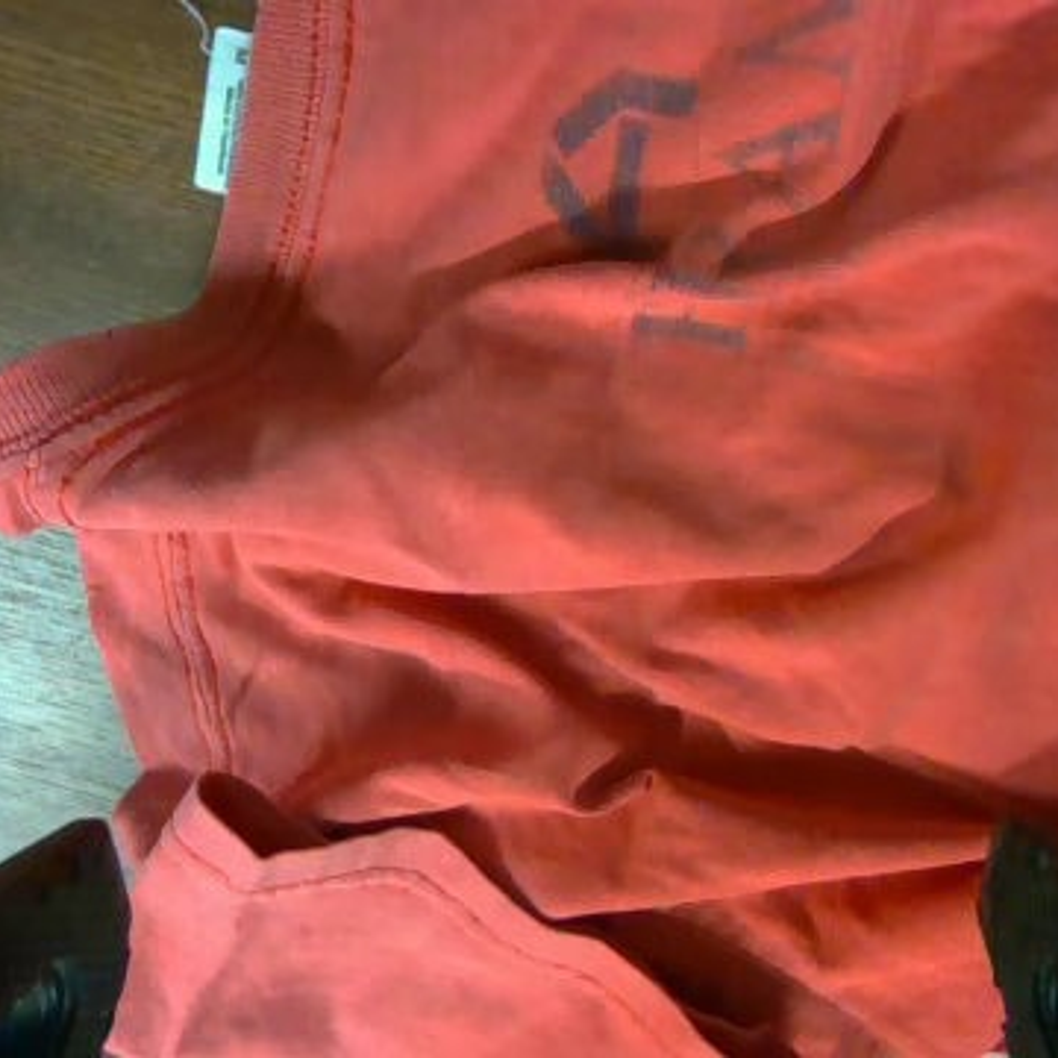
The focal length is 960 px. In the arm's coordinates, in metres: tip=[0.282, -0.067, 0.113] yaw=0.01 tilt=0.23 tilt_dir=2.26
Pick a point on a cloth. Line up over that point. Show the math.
Cloth: pixel (789, 454)
Going straight down, the gripper lands at: (634, 555)
Error right in the image ≈ 0.030 m
Error up in the image ≈ 0.021 m
Image right, in the arm's axes = (cos(yaw), sin(yaw)) = (cos(0.01), sin(0.01)) = (1.000, 0.010)
Image up, in the arm's axes = (-sin(yaw), cos(yaw)) = (-0.010, 1.000)
Move = error right × image right + error up × image up = 0.030 × (1.000, 0.010) + 0.021 × (-0.010, 1.000) = (0.030, 0.021) m
New position = tip + move = (0.282, -0.067) + (0.030, 0.021) = (0.312, -0.046) m
Length of the move = √(0.030² + 0.021²) = 0.037 m
Lined up to begin with (within 0.02 m)? 0.037 ≥ 0.02, so no
